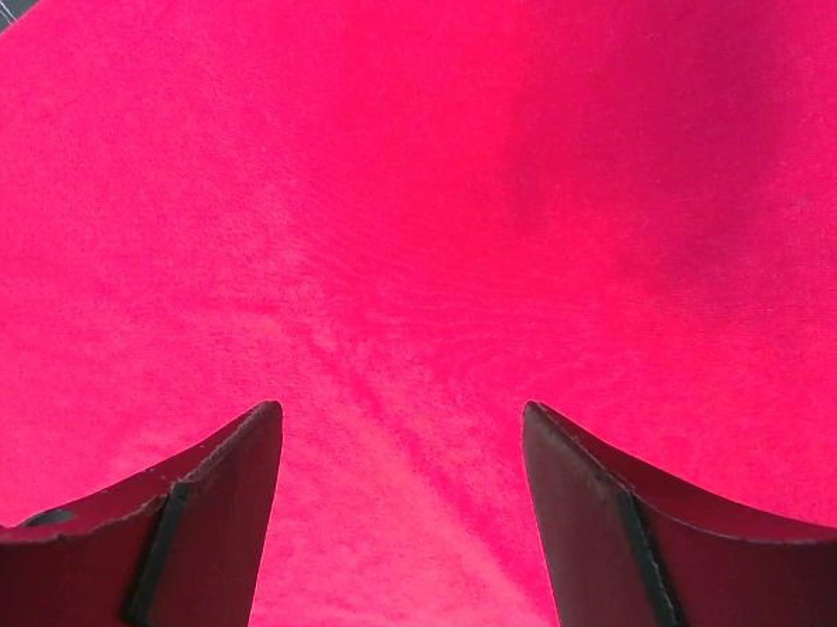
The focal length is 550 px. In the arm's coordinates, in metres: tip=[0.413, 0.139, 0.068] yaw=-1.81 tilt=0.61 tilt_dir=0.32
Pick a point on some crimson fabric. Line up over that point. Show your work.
Crimson fabric: at (403, 221)
Going straight down, the gripper lands at: (456, 345)
Offset right in the picture ≈ -0.019 m
Offset up in the picture ≈ 0.044 m
Picture right, in the arm's axes = (cos(yaw), sin(yaw)) = (cos(-1.81), sin(-1.81)) = (-0.237, -0.972)
Picture up, in the arm's axes = (-sin(yaw), cos(yaw)) = (0.972, -0.237)
Move = offset right × picture right + offset up × picture up = -0.019 × (-0.237, -0.972) + 0.044 × (0.972, -0.237) = (0.047, 0.008) m
Target = tip + move = (0.413, 0.139) + (0.047, 0.008) = (0.460, 0.147) m
Length of the move = √(0.047² + 0.008²) = 0.048 m
Lined up before moving (within 0.02 m)? 0.048 ≥ 0.02, so no
